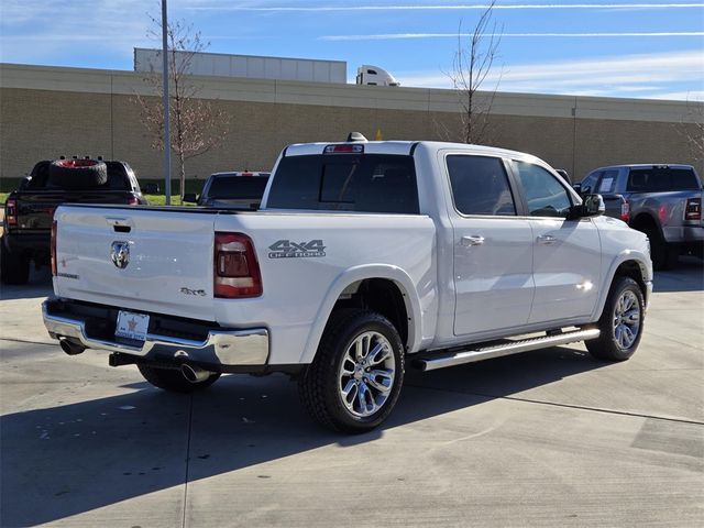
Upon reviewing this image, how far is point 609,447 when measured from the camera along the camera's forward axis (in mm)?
5070

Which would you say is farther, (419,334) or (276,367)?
(419,334)

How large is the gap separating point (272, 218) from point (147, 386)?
2.59 m

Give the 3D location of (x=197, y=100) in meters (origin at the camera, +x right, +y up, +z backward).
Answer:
(-6.74, 7.12, -34.09)

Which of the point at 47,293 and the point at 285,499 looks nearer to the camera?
the point at 285,499

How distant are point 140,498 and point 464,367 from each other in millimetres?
3927

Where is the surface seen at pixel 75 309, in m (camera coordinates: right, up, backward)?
(-1.89, -0.31, -5.36)

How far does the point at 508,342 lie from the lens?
20.8ft

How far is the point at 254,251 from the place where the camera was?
4.42 metres

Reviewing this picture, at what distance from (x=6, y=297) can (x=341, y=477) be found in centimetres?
825

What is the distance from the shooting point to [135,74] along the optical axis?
3378 centimetres

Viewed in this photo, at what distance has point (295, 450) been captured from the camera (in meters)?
4.93

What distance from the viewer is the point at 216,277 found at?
4445mm

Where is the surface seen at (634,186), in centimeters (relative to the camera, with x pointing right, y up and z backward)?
(542, 149, -1502)

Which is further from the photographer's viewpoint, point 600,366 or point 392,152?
point 600,366

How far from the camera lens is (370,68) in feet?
132

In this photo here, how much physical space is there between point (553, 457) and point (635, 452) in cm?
56

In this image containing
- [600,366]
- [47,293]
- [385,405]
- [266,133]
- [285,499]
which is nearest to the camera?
[285,499]

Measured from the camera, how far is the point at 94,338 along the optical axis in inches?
198

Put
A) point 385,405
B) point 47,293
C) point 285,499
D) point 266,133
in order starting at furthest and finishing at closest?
point 266,133 → point 47,293 → point 385,405 → point 285,499

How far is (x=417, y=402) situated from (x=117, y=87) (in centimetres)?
3077

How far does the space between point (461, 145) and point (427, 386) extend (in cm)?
203

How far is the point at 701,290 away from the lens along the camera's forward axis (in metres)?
12.6
